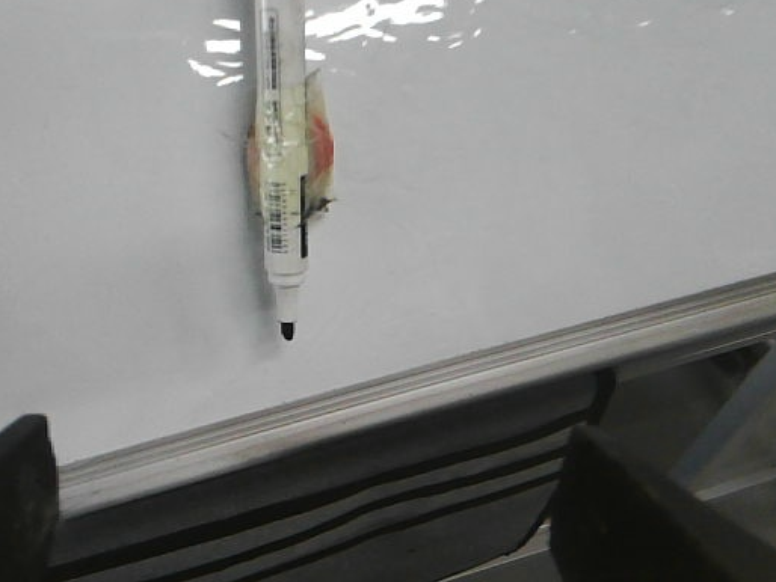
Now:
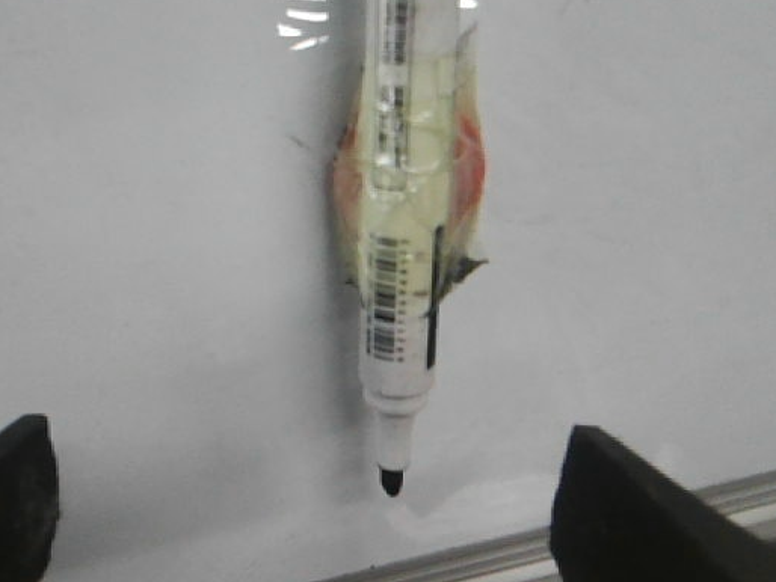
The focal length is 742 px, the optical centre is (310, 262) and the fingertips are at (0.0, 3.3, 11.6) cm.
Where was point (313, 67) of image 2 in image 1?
[233, 92]
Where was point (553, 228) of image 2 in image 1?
[379, 184]
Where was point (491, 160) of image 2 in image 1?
[337, 144]
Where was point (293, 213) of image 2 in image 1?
[224, 177]
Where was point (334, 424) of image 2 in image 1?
[256, 307]
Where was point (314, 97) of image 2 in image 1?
[235, 109]
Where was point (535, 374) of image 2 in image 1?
[378, 274]
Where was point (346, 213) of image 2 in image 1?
[253, 173]
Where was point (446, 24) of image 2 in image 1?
[297, 69]
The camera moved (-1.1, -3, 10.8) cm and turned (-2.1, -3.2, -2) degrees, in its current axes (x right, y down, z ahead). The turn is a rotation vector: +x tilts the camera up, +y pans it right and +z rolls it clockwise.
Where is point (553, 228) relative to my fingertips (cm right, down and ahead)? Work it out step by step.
In image 1: (379, 184)
Lens distortion: small
Without the rotation = (379, 184) rotated by (2.1, 3.2, 2) degrees = (425, 159)
Shift in x = 425 − 553 = -128 px
Pixels from centre = 425 − 310 = 115 px
Depth = (focal length × move right − pixels from centre × move ahead) / shift = (742 × (-1.1) − 115 × 10.8) / (-128) = (-816.2 − 1242) / (-128) = -2058.2 / (-128) = 16.1 cm
Right of the camera = (x − centre x) × depth / focal length = (553 − 310) × 16.1 / 742 = 5.3 cm
Down from the camera = (y − centre y) × depth / focal length = (228 − 262) × 16.1 / 742 = -0.7 cm
From the fingertips = (right, down, depth) − fingertips = (5.3, -0.7, 16.1) − (0.0, 3.3, 11.6) = (5.3, -4.0, 4.5) cm
Between the fingers? no
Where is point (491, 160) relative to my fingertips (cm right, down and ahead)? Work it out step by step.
In image 1: (337, 144)
Lens distortion: small
Without the rotation = (337, 144) rotated by (2.1, 3.2, 2) degrees = (384, 117)
Shift in x = 384 − 491 = -107 px
Pixels from centre = 384 − 310 = 74 px
Depth = (focal length × move right − pixels from centre × move ahead) / shift = (742 × (-1.1) − 74 × 10.8) / (-107) = (-816.2 − 799.2) / (-107) = -1615.4 / (-107) = 15.1 cm
Right of the camera = (x − centre x) × depth / focal length = (491 − 310) × 15.1 / 742 = 3.7 cm
Down from the camera = (y − centre y) × depth / focal length = (160 − 262) × 15.1 / 742 = -2.1 cm
From the fingertips = (right, down, depth) − fingertips = (3.7, -2.1, 15.1) − (0.0, 3.3, 11.6) = (3.7, -5.4, 3.5) cm
Between the fingers? no
